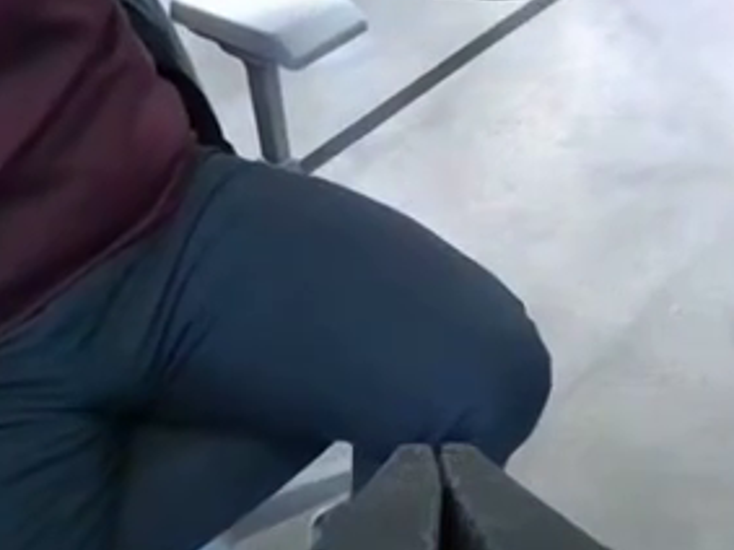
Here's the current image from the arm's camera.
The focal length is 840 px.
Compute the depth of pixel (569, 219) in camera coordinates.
approximately 5.5ft
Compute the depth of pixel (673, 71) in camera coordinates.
approximately 6.6ft
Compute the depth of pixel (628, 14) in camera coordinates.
approximately 7.5ft
